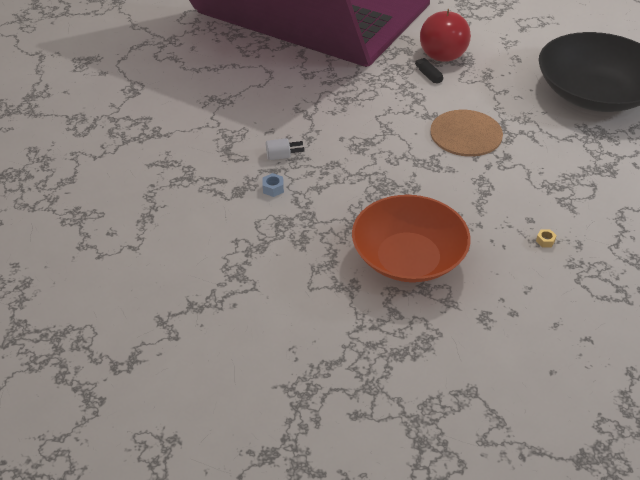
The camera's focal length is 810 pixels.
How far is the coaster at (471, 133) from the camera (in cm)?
107.2
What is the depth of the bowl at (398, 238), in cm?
89.9
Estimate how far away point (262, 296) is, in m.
0.89
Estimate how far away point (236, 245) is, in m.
0.94
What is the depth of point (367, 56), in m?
1.17
